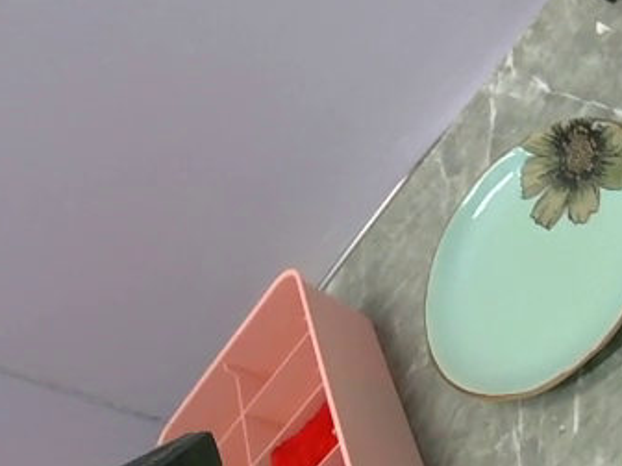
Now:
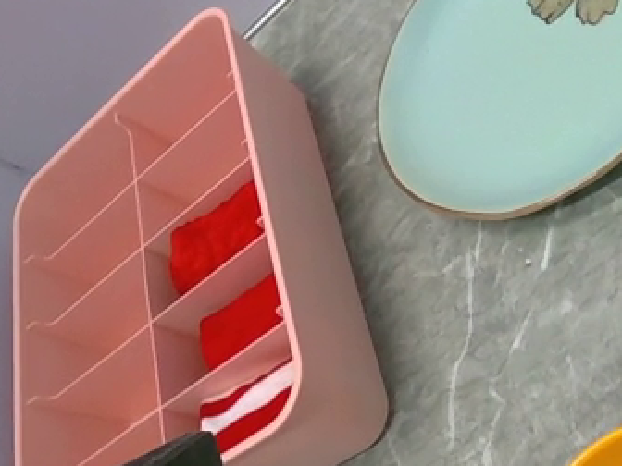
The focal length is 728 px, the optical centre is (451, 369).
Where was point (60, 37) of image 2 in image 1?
[181, 312]
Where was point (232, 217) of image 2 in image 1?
[316, 432]
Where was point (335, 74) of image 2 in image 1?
[394, 299]
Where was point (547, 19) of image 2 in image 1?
[547, 226]
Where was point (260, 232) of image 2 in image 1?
[336, 441]
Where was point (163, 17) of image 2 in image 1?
[257, 281]
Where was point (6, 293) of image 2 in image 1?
out of view
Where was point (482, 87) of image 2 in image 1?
[504, 289]
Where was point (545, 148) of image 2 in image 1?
[560, 330]
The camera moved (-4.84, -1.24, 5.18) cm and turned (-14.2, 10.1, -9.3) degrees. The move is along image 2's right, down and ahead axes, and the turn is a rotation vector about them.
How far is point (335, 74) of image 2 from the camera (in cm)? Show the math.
Match in image 1: (394, 299)
Lens distortion: small
With the camera's turn undone = (394, 299) rotated by (14.2, -10.1, 9.3) degrees = (283, 83)
Parallax in x = 283 − 335 = -52 px
Pixels from centre = 283 − 451 = -168 px
Depth = (focal length × move right − pixels from centre × move ahead) / parallax = (728 × (-4.84) − (-168) × 5.18) / (-52) = (-3523.52 − (-870.24)) / (-52) = -2653.28 / (-52) = 51.0 cm
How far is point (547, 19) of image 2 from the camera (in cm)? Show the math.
Match in image 1: (547, 226)
Lens distortion: small
With the camera's turn undone = (547, 226) rotated by (14.2, -10.1, 9.3) degrees = (459, 37)
Parallax in x = 459 − 547 = -88 px
Pixels from centre = 459 − 451 = 8 px
Depth = (focal length × move right − pixels from centre × move ahead) / parallax = (728 × (-4.84) − 8 × 5.18) / (-88) = (-3523.52 − 41.44) / (-88) = -3564.96 / (-88) = 40.5 cm
